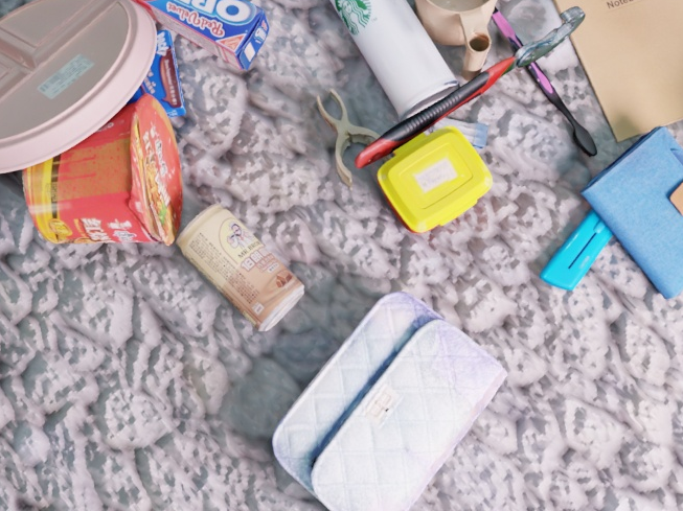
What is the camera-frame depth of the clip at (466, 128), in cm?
94.0
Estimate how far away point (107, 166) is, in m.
0.817
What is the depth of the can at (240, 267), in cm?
88.2
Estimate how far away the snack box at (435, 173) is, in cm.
89.4
